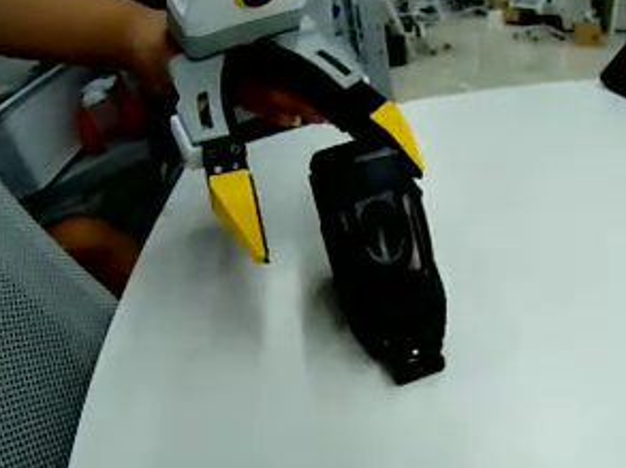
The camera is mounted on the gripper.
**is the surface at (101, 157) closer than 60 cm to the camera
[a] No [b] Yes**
a

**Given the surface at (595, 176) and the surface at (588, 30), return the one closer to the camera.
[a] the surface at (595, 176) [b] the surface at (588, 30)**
a

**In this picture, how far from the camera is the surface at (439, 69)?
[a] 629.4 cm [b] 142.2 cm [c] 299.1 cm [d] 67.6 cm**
c

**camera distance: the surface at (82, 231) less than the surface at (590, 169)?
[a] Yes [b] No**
b

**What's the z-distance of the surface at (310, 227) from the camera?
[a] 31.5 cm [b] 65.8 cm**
a

